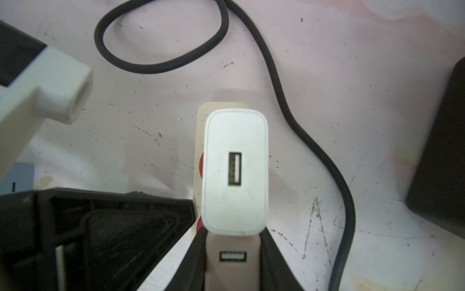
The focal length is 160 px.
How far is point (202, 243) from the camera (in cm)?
7.6
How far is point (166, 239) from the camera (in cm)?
10.2
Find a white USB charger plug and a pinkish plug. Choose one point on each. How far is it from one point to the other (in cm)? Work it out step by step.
White USB charger plug: pixel (235, 171), depth ≈ 6.7 cm
Pinkish plug: pixel (232, 245), depth ≈ 7.2 cm
Difference in the image plane ≈ 3.2 cm
Depth difference = 7.2 − 6.7 = 0.5 cm
Total distance = √(difference in the image plane² + depth difference²) = √(3.2² + 0.5²) = 3.2 cm
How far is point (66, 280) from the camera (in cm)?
6.5
